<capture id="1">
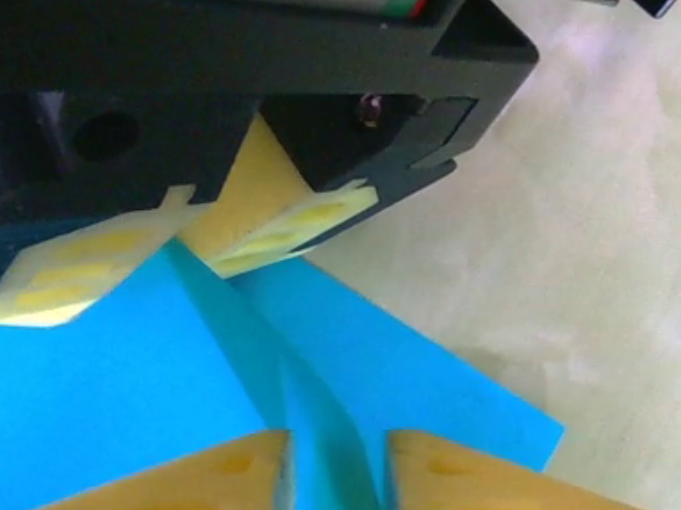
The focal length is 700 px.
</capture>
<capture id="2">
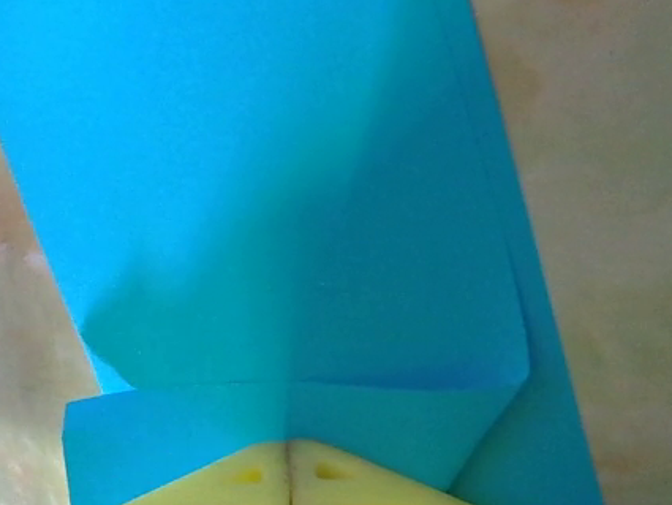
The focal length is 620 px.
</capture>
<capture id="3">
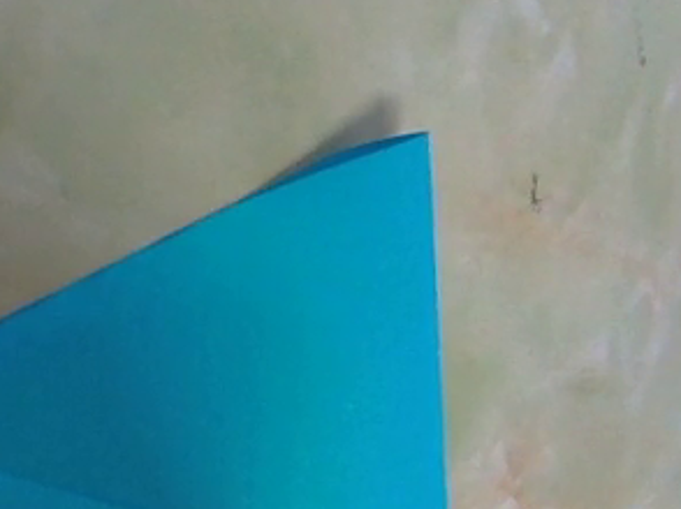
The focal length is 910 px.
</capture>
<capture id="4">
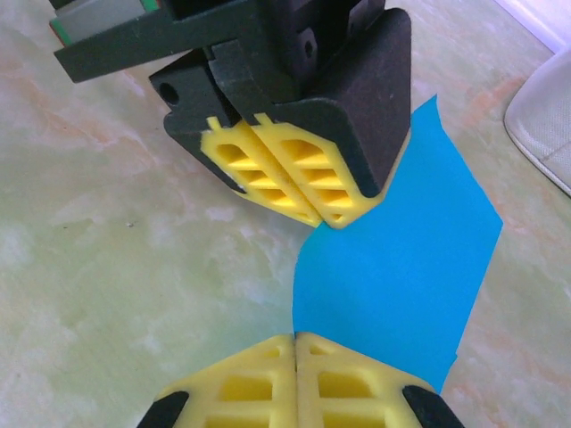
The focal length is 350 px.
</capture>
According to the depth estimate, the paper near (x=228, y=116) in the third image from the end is 8 centimetres from the camera.
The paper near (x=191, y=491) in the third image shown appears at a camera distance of 8 centimetres.
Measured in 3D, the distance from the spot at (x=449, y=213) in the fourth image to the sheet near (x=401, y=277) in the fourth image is 7 centimetres.
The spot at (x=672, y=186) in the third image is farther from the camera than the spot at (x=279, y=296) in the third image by 7 centimetres.
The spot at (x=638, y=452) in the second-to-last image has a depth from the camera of 17 centimetres.
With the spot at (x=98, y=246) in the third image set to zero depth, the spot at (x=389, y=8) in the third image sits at 2 centimetres.
